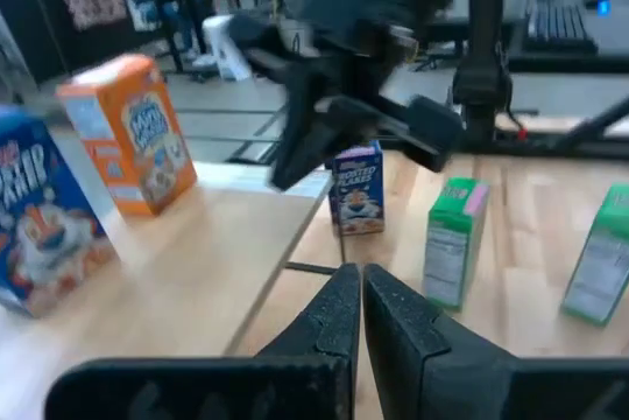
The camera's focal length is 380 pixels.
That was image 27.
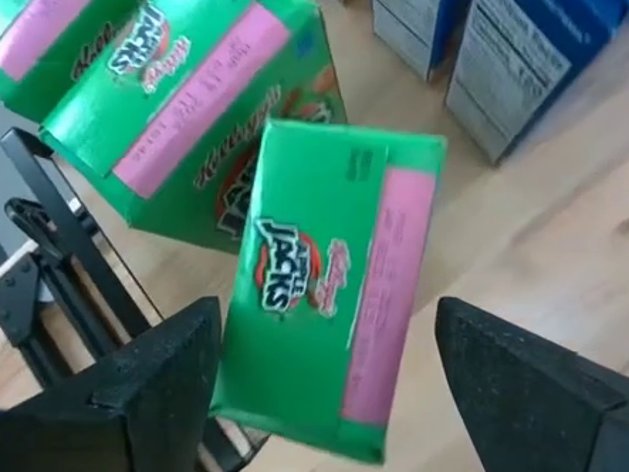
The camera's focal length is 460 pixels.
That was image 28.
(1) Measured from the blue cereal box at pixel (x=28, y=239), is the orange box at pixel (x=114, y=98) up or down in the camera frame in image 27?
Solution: Up
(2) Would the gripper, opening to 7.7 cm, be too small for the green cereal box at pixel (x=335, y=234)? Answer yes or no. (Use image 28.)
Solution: No
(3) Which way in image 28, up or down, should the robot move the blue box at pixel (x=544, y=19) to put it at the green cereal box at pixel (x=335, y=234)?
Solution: Down
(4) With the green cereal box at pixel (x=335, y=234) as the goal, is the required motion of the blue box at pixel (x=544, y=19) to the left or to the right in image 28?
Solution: Left
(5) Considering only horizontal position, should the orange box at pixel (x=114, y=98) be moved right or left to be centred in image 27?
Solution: Right
